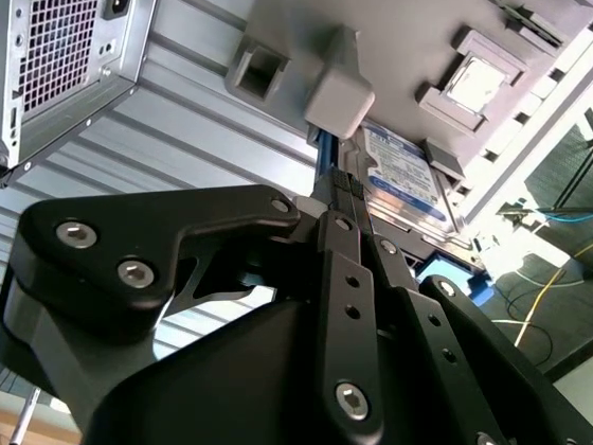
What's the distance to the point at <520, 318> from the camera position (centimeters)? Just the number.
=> 156.0
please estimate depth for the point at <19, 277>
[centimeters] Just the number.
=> 7.3
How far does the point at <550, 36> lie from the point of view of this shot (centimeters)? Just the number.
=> 28.1
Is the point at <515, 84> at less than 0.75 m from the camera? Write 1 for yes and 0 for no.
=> 1
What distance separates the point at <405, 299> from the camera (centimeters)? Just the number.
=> 9.9
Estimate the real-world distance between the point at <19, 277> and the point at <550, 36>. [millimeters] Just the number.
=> 335
